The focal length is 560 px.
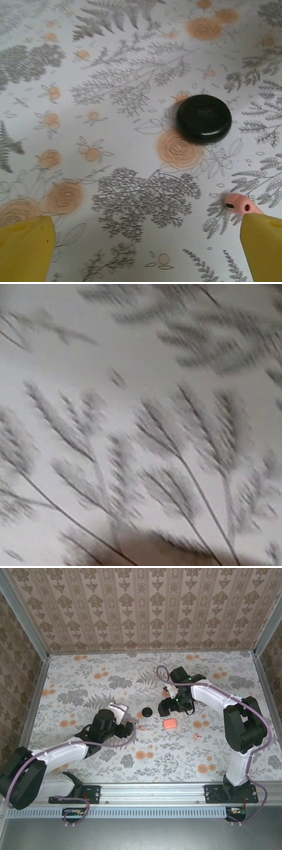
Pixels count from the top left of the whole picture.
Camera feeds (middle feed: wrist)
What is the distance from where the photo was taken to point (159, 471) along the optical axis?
5.67 inches

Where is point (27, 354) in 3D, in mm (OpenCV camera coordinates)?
(-29, -18, 147)

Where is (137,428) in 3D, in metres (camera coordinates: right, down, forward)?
(-0.001, 0.001, 0.143)

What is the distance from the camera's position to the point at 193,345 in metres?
0.136

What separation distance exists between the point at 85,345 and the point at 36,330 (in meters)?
0.014

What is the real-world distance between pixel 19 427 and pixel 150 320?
0.046 metres

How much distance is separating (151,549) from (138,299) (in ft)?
0.212

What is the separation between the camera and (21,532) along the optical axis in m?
0.158

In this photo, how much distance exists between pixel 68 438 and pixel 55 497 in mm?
17

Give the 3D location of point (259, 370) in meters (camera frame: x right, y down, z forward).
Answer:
(0.028, -0.013, 0.133)

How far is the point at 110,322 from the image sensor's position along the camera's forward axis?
0.140m

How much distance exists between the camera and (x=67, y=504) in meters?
0.152

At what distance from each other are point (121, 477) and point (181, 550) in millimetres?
25

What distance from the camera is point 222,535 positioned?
0.469ft

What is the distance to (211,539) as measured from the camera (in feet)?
0.472

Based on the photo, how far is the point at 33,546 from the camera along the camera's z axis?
0.517 ft

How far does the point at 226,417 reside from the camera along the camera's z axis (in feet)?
0.449
